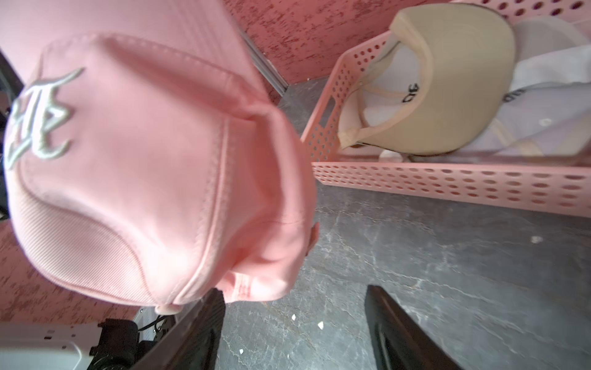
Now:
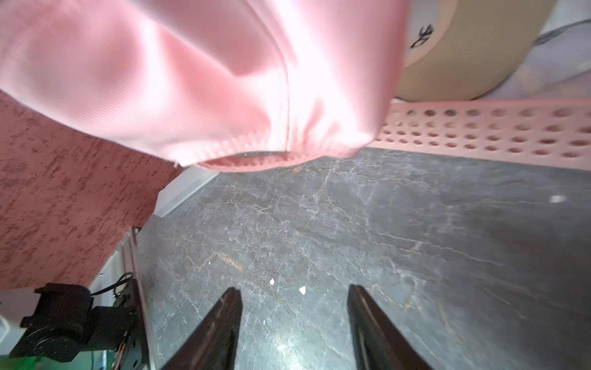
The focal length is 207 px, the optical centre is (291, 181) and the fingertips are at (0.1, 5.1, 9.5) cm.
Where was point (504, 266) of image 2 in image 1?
[494, 302]
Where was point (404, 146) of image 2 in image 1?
[404, 191]
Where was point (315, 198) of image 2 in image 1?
[328, 237]
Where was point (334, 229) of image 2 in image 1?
[346, 267]
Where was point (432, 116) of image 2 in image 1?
[431, 172]
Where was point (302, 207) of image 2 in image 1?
[317, 246]
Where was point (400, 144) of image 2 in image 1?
[397, 189]
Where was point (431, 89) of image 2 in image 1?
[418, 142]
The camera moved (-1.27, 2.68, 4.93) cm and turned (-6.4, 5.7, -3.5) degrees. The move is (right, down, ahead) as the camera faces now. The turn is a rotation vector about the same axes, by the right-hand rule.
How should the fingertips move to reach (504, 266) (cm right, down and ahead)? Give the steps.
Match in image 1: (494, 302)
Lens distortion: small
Without the rotation = (494, 302) rotated by (6.4, -5.7, 3.5) degrees = (442, 274)
Parallax in x = 442 - 504 = -62 px
Pixels from centre = 442 - 291 = 151 px
Depth = (focal length × move right - pixels from centre × move ahead) / parallax = (207 × (-1.27) - 151 × 4.93) / (-62) = (-262.89 - 744.43) / (-62) = -1007.32 / (-62) = 16.2 cm
Right of the camera ≈ 16.7 cm
Down from the camera ≈ 6.3 cm
From the fingertips = (right, down, depth) - fingertips = (16.7, 6.3, 16.2) - (0.1, 5.1, 9.5) = (16.6, 1.2, 6.7) cm
Between the fingers? no
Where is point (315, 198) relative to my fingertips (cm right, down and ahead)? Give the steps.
Match in image 1: (328, 237)
Lens distortion: small, but non-square pixels can throw off triangulation
Depth ≈ 30.0 cm
Right of the camera ≈ 3.4 cm
Down from the camera ≈ 2.3 cm
From the fingertips = (right, down, depth) - fingertips = (3.4, 2.3, 30.0) - (0.1, 5.1, 9.5) = (3.3, -2.8, 20.5) cm
Between the fingers? no
